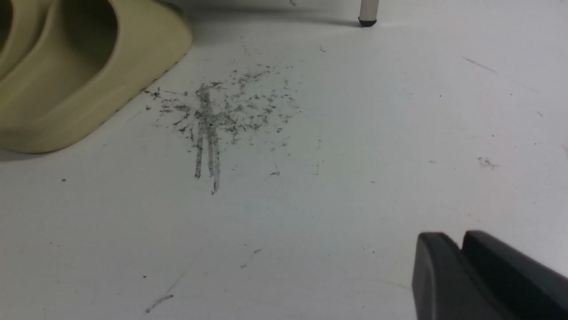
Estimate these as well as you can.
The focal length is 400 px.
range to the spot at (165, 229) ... 279 mm.
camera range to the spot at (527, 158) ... 319 mm.
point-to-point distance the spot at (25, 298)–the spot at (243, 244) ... 135 mm.
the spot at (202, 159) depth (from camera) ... 329 mm.
